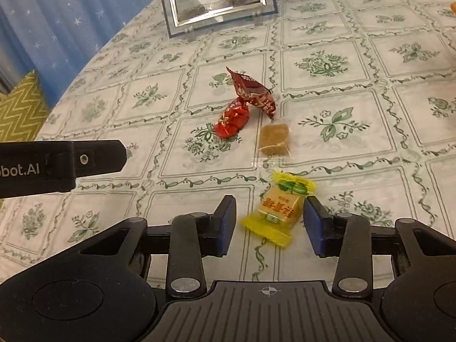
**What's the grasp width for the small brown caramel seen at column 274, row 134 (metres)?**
I'd estimate 0.022 metres.

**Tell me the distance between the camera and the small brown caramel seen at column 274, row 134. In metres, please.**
0.208 metres from the camera.

